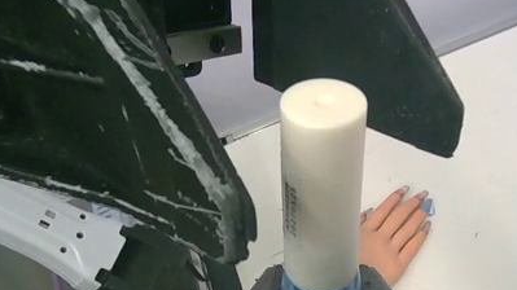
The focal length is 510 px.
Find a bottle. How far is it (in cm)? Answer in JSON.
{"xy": [320, 109], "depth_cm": 8.7}
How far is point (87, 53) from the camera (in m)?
0.090
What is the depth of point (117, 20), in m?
0.083
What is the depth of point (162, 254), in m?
0.483
